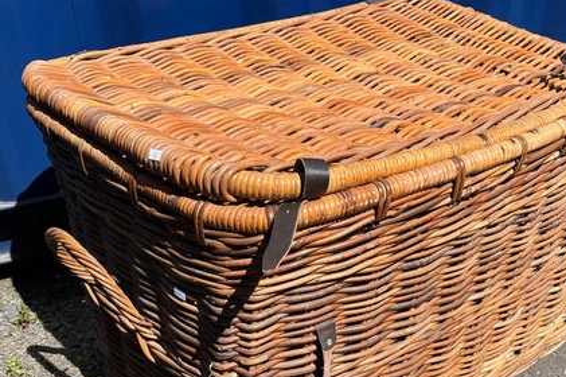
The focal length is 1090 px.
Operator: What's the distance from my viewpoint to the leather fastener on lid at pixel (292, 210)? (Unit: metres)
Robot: 1.51 metres
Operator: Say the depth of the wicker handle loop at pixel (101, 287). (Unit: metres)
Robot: 1.78 metres
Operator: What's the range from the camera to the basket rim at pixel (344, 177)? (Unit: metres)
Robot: 1.57 metres
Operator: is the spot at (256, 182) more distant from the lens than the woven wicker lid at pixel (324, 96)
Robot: no
